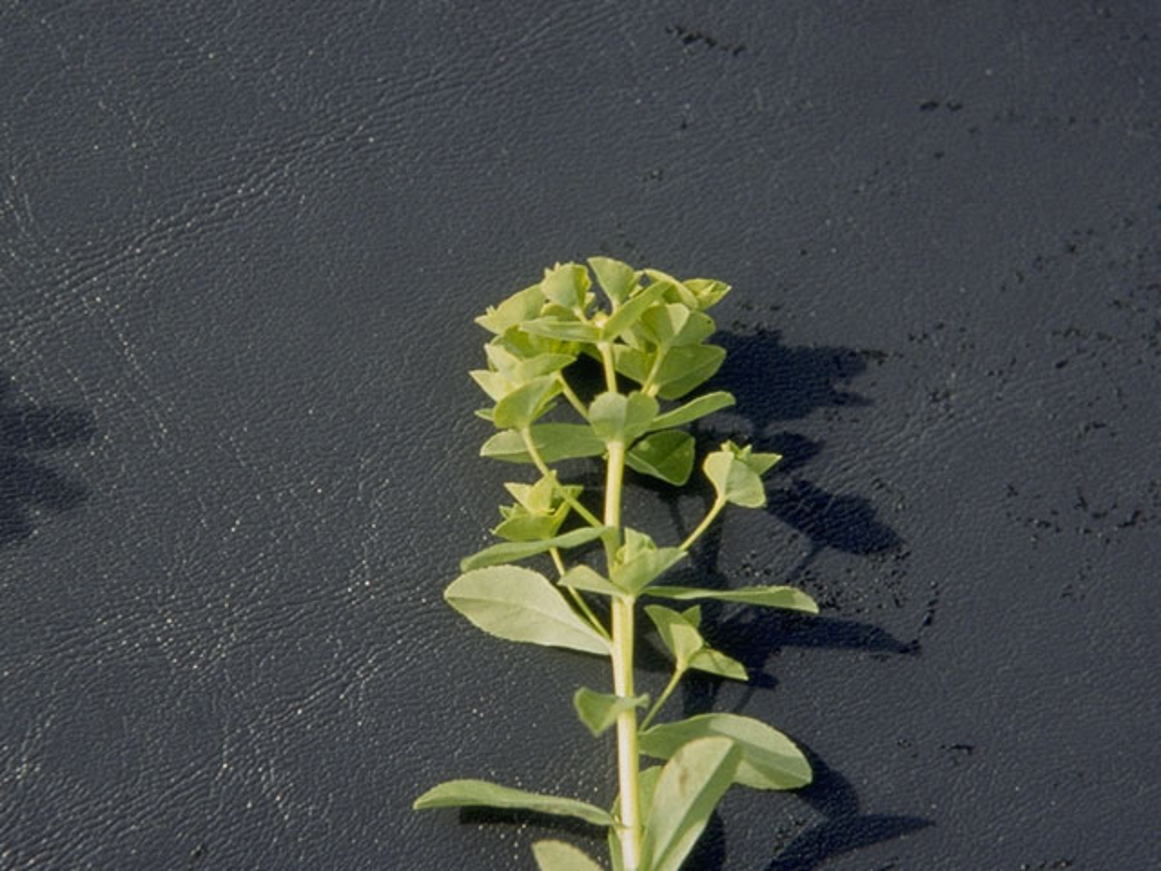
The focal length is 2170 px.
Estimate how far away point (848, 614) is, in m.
0.290
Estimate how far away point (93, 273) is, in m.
0.297
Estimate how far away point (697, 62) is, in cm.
32.0
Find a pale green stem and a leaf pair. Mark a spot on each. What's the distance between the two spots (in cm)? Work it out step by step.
Pale green stem: pixel (554, 479), depth: about 27.7 cm
Leaf pair: pixel (692, 643), depth: about 27.2 cm
Difference in the image plane: about 2.7 cm
Depth difference = 27.7 - 27.2 = 0.5 cm
Total distance = sqrt(difference in the image plane^2 + depth difference^2) = sqrt(2.7^2 + 0.5^2) = 2.7 cm
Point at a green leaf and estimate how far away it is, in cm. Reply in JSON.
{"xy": [507, 801], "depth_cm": 26.2}
